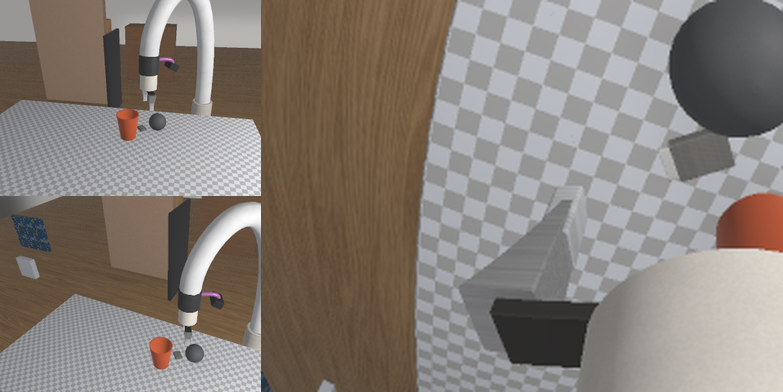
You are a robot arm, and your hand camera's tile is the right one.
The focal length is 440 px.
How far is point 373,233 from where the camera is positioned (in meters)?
1.30

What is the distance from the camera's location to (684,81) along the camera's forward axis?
16.6 centimetres

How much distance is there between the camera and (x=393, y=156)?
44.48 inches

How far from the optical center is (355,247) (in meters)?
1.36

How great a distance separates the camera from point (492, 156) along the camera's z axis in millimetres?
271

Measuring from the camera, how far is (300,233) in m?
1.41

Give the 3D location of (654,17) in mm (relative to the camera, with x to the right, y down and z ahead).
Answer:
(65, -92, 202)

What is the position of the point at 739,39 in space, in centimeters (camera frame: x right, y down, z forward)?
(8.1, -6.0, 14.4)

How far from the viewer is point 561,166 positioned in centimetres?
26.3

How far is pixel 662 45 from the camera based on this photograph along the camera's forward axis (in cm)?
20.9

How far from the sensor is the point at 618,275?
299 millimetres
